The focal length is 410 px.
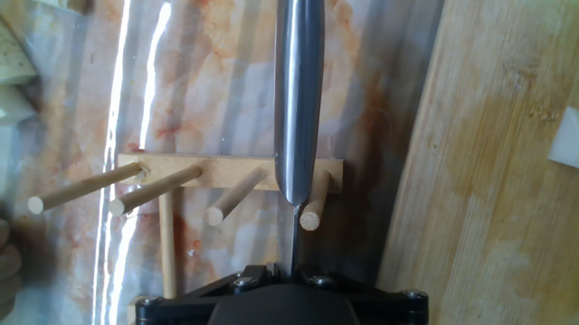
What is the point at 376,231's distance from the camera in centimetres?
28.1

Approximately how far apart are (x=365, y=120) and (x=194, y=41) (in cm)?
12.8

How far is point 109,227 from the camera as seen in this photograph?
0.311 metres

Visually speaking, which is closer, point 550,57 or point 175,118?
point 550,57

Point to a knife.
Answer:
(298, 99)

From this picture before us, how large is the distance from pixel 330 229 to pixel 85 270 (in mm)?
194

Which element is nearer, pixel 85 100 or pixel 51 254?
pixel 85 100

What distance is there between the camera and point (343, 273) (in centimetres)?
28.9

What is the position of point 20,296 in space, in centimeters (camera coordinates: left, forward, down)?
(22.1, 33.2, 11.2)

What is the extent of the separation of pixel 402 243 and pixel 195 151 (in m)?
0.154

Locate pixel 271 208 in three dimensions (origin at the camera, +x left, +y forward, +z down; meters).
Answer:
(0.015, 0.289, 0.036)

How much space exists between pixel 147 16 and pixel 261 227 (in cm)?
16.6

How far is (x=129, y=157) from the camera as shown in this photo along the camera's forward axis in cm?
28.8

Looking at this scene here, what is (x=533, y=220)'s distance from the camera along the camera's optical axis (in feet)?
0.816

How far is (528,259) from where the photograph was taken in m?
0.252

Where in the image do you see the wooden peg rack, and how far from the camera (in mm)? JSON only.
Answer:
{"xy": [226, 171], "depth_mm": 276}

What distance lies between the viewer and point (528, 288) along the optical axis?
0.255 meters

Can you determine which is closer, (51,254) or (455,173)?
(455,173)

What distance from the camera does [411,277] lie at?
0.266 meters
